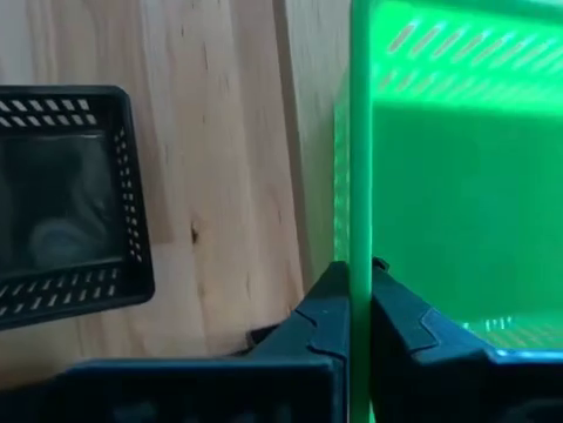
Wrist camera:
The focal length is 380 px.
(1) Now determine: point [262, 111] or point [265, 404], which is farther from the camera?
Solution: Point [262, 111].
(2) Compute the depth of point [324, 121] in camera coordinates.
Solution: 29.7 cm.
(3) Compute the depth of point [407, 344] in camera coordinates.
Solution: 6.1 cm.
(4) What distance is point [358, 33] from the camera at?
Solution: 8.4 cm.
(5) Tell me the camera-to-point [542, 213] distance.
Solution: 18.7 cm.
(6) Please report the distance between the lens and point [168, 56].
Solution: 25.7 cm.
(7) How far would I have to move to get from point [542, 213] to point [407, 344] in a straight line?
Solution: 17.2 cm.
